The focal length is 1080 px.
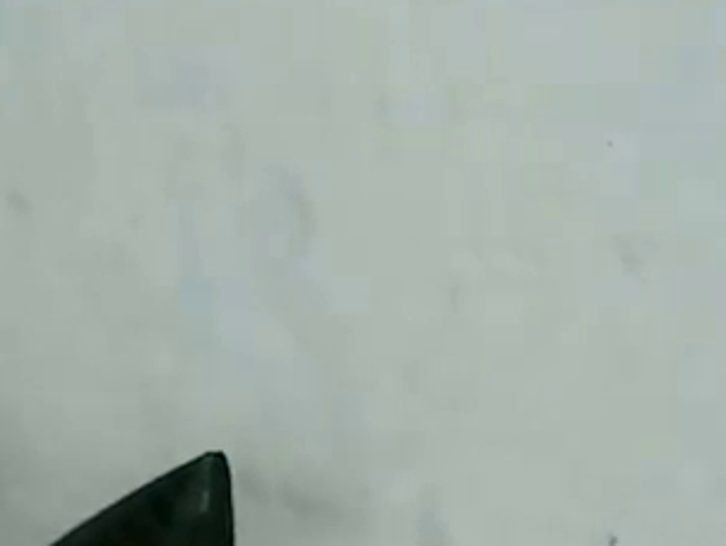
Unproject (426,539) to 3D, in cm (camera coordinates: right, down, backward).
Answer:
(1.1, 4.8, -19.3)

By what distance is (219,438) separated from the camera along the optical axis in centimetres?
19.6

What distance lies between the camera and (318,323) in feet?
0.666

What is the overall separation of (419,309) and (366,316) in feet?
0.033

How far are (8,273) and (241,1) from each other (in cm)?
7.2

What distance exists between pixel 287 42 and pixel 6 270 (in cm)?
7.1

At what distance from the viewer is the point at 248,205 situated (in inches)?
8.22

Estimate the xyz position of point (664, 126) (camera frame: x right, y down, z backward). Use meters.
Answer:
(0.059, -0.029, -0.217)

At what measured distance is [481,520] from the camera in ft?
0.637

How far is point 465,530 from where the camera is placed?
0.635ft

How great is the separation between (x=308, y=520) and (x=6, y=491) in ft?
0.180

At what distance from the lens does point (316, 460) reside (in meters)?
0.196

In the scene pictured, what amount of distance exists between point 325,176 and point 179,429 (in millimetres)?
56

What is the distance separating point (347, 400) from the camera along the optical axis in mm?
199

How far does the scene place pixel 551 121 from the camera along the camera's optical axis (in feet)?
0.709

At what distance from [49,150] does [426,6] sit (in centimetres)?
8.1

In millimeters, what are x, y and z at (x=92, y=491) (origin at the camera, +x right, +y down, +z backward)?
(-49, 40, -193)

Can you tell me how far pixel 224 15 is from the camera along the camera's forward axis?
219 millimetres
